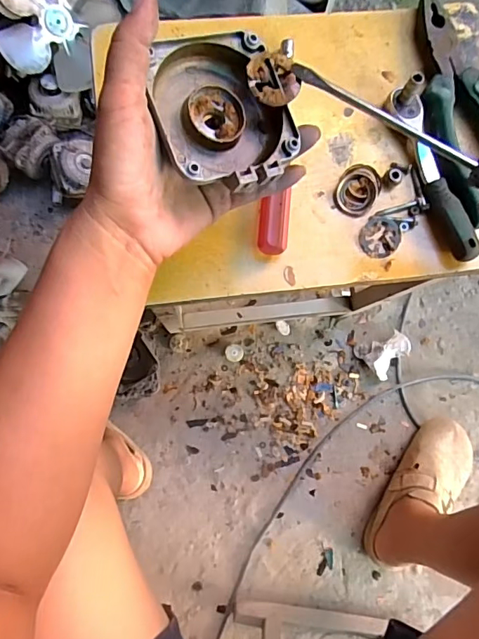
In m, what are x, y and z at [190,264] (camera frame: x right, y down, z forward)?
(-0.038, -0.043, 0.375)

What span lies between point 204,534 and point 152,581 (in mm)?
105

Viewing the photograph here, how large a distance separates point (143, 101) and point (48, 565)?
258 millimetres

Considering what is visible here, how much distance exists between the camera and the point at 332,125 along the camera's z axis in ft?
1.306

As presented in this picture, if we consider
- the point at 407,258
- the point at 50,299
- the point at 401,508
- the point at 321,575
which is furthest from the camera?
the point at 321,575

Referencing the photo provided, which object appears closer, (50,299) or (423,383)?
(50,299)

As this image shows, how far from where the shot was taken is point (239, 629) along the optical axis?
73.2 centimetres

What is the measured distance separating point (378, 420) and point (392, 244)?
19.08 inches

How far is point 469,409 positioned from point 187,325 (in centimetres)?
49.6

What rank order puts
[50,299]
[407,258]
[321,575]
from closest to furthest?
[50,299], [407,258], [321,575]

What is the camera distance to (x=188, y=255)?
1.237 ft

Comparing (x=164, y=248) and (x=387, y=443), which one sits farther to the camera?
(x=387, y=443)

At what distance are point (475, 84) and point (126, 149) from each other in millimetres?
307

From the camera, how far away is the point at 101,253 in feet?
0.854

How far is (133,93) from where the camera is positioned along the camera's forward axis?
0.806ft

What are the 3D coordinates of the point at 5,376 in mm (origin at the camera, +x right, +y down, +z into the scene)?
(-123, 30, 251)

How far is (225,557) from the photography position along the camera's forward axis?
74.6cm

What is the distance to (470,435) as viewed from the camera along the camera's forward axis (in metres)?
0.800

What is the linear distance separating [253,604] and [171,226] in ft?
2.175

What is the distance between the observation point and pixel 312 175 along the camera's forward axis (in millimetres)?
394

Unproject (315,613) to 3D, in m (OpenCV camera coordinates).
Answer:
(0.116, 0.452, 0.732)

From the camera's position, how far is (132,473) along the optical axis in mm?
707
